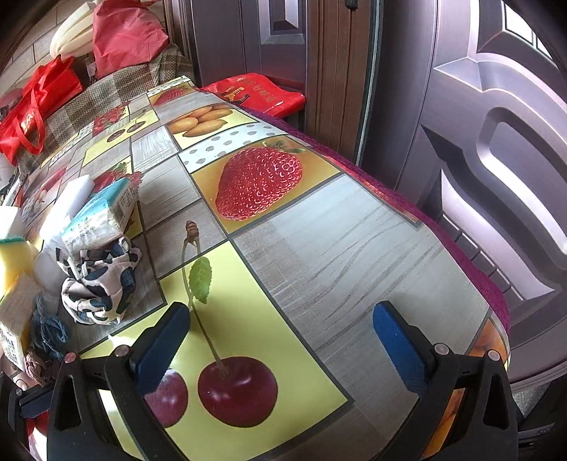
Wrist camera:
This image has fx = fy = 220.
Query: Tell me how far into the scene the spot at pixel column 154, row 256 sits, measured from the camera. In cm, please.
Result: about 13.3 cm
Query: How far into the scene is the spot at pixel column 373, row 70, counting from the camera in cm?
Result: about 21.7 cm
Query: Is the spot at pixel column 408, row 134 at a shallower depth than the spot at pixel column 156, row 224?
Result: no
